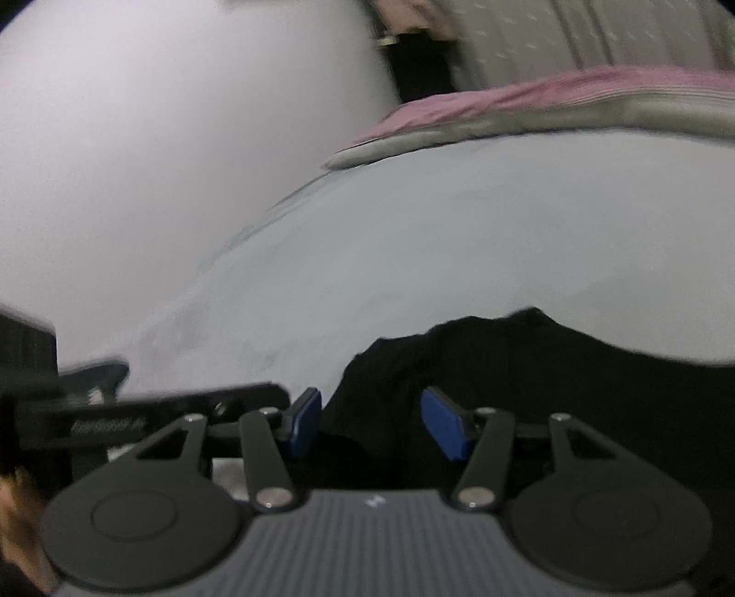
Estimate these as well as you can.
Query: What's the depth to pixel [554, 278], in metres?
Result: Approximately 0.244 metres.
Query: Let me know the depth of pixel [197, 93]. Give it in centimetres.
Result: Approximately 125.2 centimetres.
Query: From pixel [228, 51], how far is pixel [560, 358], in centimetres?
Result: Approximately 199.3 centimetres.
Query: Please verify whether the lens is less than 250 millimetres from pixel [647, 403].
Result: Yes.
